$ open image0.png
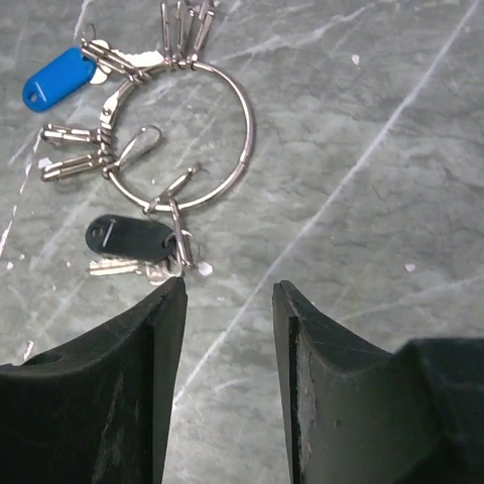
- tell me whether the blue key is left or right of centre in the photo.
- left
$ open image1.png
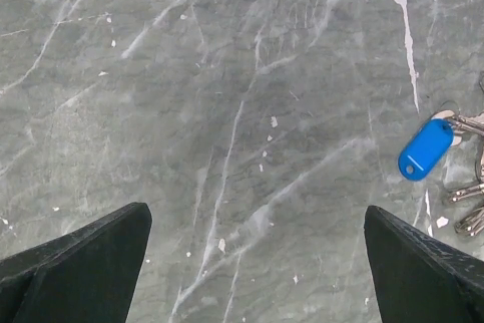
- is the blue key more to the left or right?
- right
